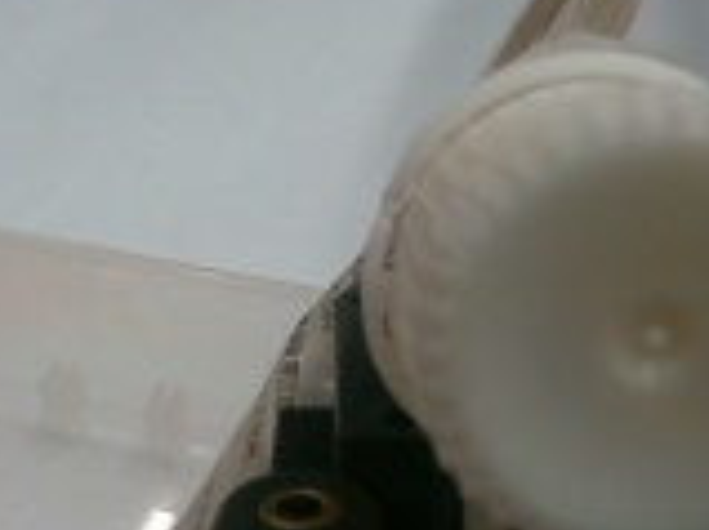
From the camera's viewpoint, the farther of the spot at pixel column 537, row 474 and the spot at pixel column 287, row 287 is the spot at pixel column 287, row 287.
From the camera's viewpoint, the farther of the spot at pixel column 408, row 2 and the spot at pixel column 144, row 349 is the spot at pixel column 408, row 2.
From the camera's viewpoint, the farther of the spot at pixel column 37, row 6 and the spot at pixel column 225, row 287 is the spot at pixel column 37, row 6.
The Euclidean distance from the spot at pixel column 408, row 2 to the spot at pixel column 28, row 518 measures 230 mm.
The distance between the lens and the spot at pixel column 28, row 518 is 204 mm.
